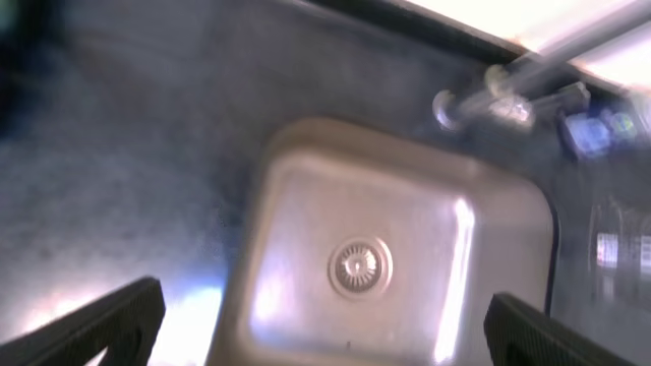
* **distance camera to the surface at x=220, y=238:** 35.4 centimetres
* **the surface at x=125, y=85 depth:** 34.4 centimetres
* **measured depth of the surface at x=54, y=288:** 31.5 centimetres
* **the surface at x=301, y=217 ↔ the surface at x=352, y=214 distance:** 6.1 centimetres
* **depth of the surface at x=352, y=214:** 39.6 centimetres
